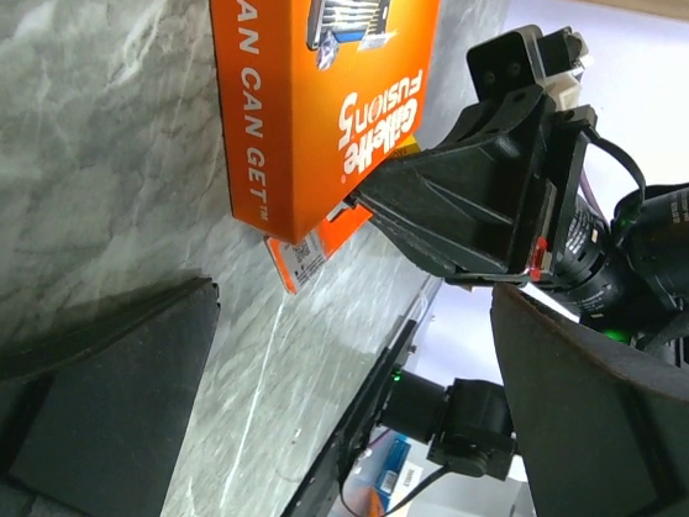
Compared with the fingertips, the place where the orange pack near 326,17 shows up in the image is higher.
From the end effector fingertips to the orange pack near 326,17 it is 8 centimeters.
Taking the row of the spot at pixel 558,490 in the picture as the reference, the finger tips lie above it.
